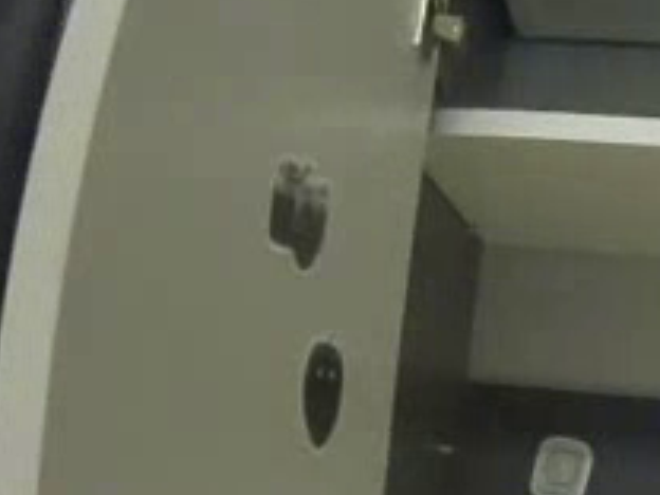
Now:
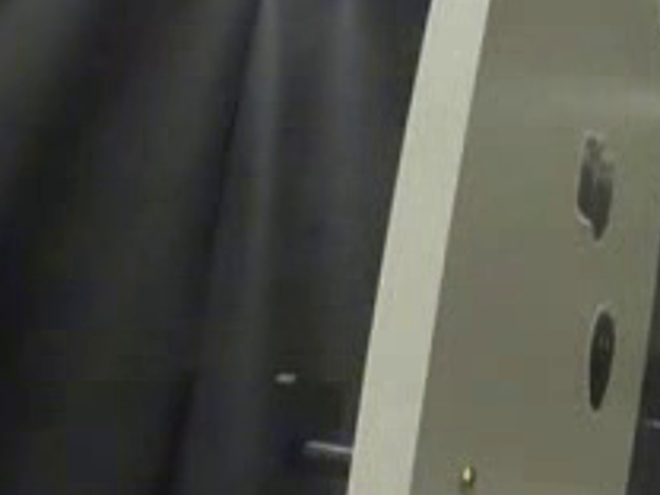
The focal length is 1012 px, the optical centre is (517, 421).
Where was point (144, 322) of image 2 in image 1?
out of view
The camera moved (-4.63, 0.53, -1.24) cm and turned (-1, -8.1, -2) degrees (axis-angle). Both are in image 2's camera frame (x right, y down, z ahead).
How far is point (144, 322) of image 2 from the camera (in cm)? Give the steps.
Same point in image 1: out of view, so can't triangulate
Depth by eye ≈ 78.2 cm
